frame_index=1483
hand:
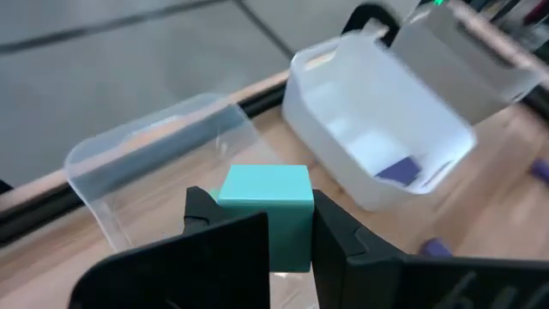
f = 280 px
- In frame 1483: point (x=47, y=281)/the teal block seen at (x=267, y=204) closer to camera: The teal block seen at (x=267, y=204).
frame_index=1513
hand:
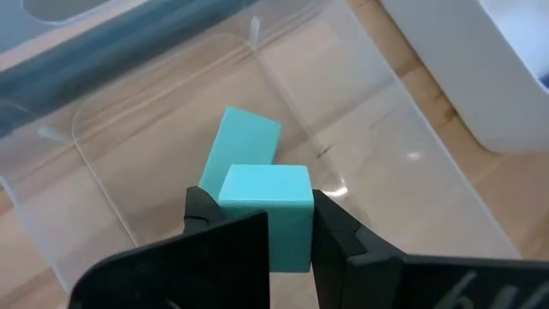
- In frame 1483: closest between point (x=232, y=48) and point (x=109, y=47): Point (x=109, y=47).
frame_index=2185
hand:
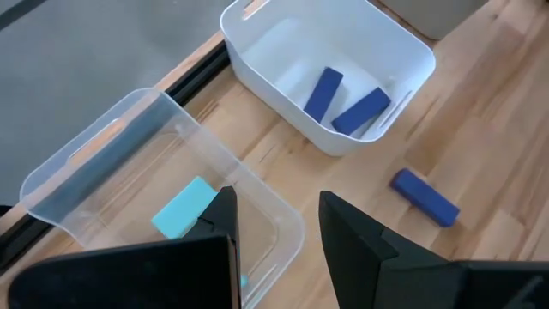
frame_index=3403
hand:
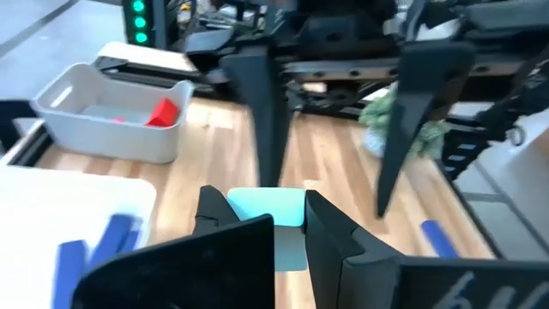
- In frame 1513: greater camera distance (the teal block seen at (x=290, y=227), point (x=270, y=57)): Point (x=270, y=57).
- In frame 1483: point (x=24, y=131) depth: 1090 millimeters.
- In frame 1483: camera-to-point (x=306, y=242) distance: 93 millimeters.
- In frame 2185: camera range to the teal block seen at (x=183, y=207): 261 millimeters.
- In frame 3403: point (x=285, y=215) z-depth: 104 millimeters.
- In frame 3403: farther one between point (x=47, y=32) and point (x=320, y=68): Point (x=47, y=32).
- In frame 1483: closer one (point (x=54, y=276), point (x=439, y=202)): Point (x=54, y=276).
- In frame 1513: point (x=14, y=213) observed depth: 146 millimeters.
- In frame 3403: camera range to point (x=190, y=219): 391 millimeters.
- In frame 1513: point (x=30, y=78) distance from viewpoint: 131 millimeters.
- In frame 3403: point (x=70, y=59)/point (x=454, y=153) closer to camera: Point (x=454, y=153).
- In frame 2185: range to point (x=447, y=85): 370 millimeters.
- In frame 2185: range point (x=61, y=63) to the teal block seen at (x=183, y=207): 1354 millimeters.
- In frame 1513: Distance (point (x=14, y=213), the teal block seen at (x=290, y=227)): 154 millimeters.
